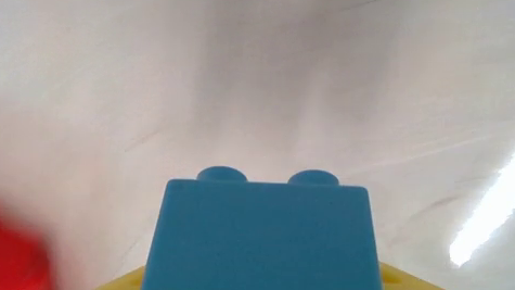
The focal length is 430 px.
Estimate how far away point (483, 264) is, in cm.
14.8
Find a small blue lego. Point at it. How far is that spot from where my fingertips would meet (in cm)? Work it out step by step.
Where the fingertips would meet: at (265, 285), depth ≈ 9.3 cm
Small blue lego: at (261, 280), depth ≈ 5.5 cm
Ahead = object depth - fingertip depth = 5.5 - 9.3 = -3.8 cm
Right of the fingertips ≈ -0.1 cm
Down from the fingertips ≈ -1.5 cm
Straight-line distance = sqrt(ahead^2 + right^2 + down^2) = sqrt((-3.8)^2 + (-0.1)^2 + (-1.5)^2) = 4.1 cm
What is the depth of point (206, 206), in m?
0.064
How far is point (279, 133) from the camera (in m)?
0.152
